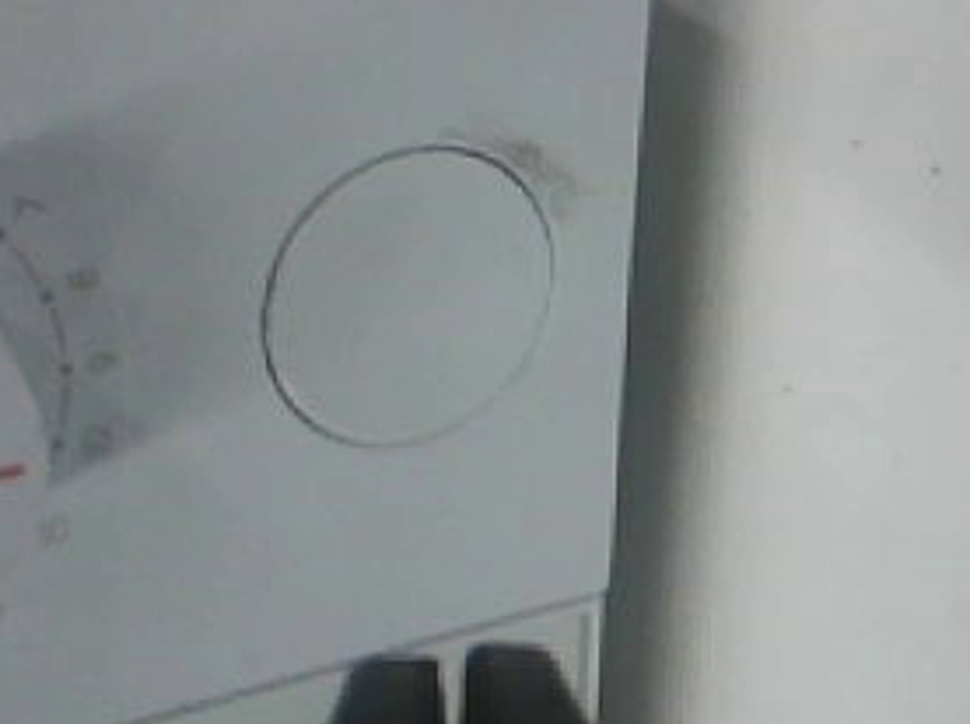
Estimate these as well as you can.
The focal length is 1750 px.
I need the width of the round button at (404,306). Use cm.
3.4
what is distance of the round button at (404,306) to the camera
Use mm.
190
